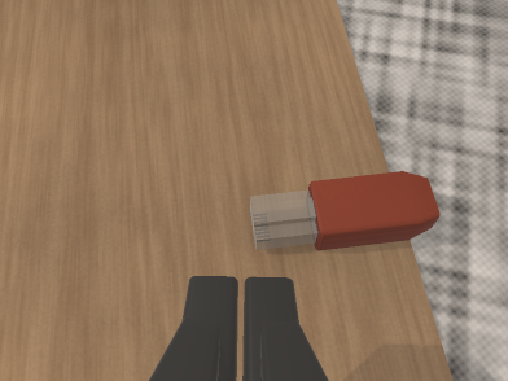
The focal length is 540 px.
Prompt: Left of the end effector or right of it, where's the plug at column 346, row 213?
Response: right

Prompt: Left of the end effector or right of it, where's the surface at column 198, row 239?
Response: left

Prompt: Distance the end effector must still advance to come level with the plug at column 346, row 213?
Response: approximately 3.9 cm

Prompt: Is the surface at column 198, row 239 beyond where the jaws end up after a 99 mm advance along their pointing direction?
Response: nope

